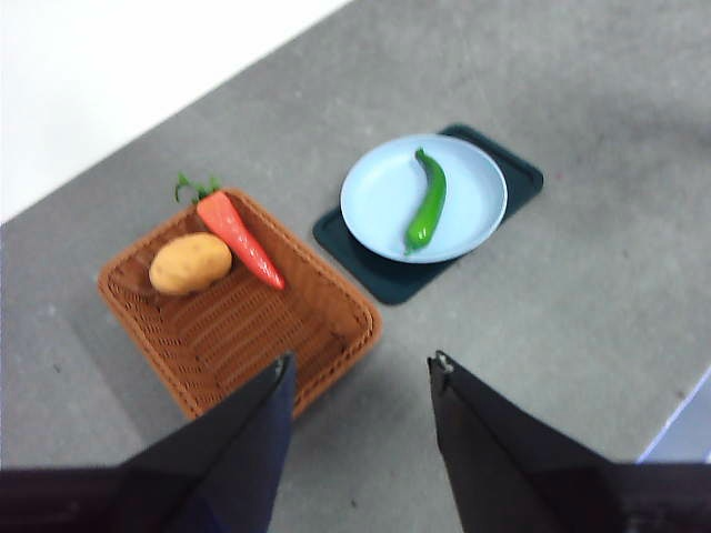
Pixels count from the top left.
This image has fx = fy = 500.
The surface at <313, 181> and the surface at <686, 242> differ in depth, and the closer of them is the surface at <686, 242>.
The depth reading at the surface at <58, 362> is 0.584 m.
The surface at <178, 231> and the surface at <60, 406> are 0.229 m apart.
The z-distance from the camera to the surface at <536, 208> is 0.616 m.
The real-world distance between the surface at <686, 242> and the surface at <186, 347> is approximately 0.565 m.
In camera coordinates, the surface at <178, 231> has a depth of 0.593 m.
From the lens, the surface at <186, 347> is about 0.555 m away.
